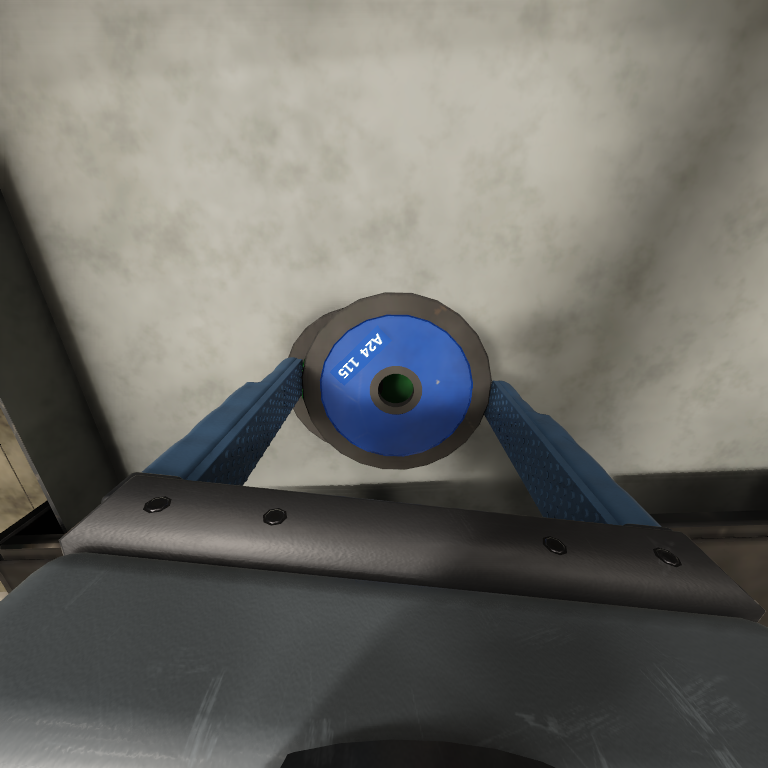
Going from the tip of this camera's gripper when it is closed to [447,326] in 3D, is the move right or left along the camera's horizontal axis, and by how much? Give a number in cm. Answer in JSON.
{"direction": "right", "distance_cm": 2.8}

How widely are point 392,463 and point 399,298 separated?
4.18 inches

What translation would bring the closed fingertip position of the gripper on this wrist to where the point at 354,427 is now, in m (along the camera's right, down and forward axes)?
(-0.026, 0.025, 0.004)

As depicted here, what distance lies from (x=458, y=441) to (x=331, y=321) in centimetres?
10.8

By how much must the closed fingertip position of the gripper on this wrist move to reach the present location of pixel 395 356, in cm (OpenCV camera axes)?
(-0.1, -1.8, -1.4)

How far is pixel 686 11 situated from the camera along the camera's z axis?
18.3cm

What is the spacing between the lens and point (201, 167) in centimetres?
21.3

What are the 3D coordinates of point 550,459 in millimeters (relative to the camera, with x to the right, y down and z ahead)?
(64, 29, 129)

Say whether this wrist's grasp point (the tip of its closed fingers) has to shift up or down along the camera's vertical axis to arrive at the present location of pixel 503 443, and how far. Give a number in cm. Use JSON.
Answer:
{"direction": "down", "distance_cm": 2.9}

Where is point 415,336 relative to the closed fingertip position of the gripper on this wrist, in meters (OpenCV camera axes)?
(0.011, -0.029, -0.018)

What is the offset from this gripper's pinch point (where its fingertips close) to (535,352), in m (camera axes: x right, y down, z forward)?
(0.106, -0.026, 0.043)

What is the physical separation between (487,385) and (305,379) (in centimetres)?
10.9

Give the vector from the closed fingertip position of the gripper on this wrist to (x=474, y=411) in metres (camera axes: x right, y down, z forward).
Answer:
(0.048, 0.015, -0.002)

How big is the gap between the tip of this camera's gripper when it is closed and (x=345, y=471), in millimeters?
119

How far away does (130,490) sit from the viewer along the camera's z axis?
72 mm

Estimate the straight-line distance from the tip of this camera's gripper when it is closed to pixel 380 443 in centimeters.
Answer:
3.8

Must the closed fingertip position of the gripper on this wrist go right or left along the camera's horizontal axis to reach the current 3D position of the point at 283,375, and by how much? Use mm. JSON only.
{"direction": "left", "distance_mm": 59}

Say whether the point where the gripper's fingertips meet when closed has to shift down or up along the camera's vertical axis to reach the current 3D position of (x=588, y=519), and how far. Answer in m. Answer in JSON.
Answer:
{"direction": "down", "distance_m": 0.040}

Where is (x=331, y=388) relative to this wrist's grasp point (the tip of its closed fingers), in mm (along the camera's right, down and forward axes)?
(-39, 1, -6)

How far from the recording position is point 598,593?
2.39 inches
